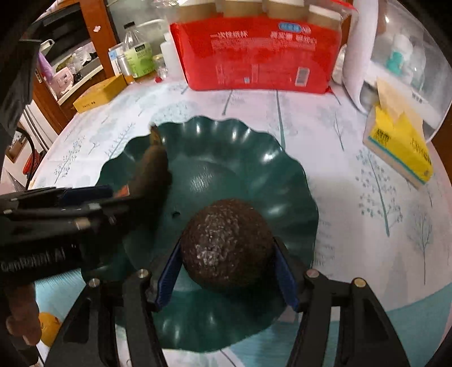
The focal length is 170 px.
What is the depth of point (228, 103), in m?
0.257
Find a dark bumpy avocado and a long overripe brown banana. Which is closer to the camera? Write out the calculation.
Dark bumpy avocado: at (229, 246), depth ≈ 8.6 cm
Long overripe brown banana: at (151, 169), depth ≈ 14.6 cm
Comparison: 8.6 < 14.6
Answer: dark bumpy avocado
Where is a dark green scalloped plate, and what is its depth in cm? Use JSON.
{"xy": [240, 135], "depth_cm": 18.3}
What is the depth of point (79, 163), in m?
0.231
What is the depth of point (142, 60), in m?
0.306
